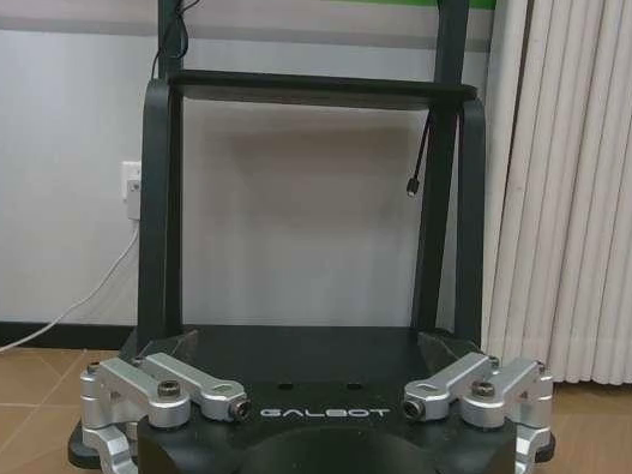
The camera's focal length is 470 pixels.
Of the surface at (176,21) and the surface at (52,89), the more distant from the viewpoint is the surface at (52,89).
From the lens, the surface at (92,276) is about 1026mm away.
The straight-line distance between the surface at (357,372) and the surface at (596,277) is 529mm.
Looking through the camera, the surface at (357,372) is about 868mm away.
